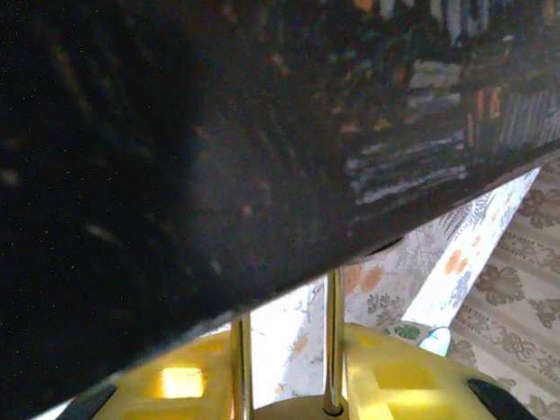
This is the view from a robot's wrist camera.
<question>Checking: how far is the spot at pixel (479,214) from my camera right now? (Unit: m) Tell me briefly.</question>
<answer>Roughly 0.431 m from the viewpoint.</answer>
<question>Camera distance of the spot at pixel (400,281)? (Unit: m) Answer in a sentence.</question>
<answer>I'd say 0.363 m.</answer>
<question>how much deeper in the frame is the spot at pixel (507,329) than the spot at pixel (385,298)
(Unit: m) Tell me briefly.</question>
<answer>0.179 m farther.</answer>
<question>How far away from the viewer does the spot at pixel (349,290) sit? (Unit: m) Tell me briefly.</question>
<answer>0.305 m from the camera.</answer>
